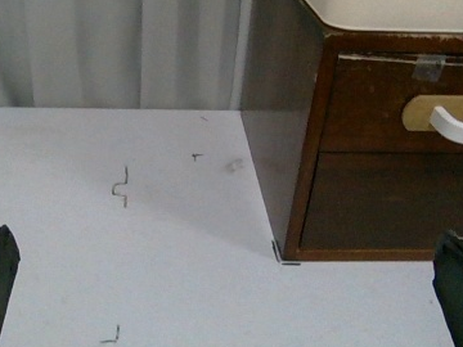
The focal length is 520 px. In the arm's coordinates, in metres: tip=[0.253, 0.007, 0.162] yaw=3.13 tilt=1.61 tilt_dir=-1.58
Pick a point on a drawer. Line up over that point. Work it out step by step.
Drawer: pixel (372, 86)
Going straight down, the gripper lands: below the image
Offset right in the image ≈ 0.140 m
Offset up in the image ≈ 0.257 m
Image right, in the arm's axes = (cos(yaw), sin(yaw)) = (cos(3.13), sin(3.13)) = (-1.000, 0.012)
Image up, in the arm's axes = (-sin(yaw), cos(yaw)) = (-0.012, -1.000)
Move = offset right * image right + offset up * image up = 0.140 * (-1.000, 0.012) + 0.257 * (-0.012, -1.000) = (-0.143, -0.255) m
New position = tip + move = (0.253, 0.007) + (-0.143, -0.255) = (0.110, -0.248) m
Distance to move = sqrt((-0.143)^2 + (-0.255)^2) = 0.292 m
Lined up before the move (within 0.02 m)? 0.292 >= 0.02, so no
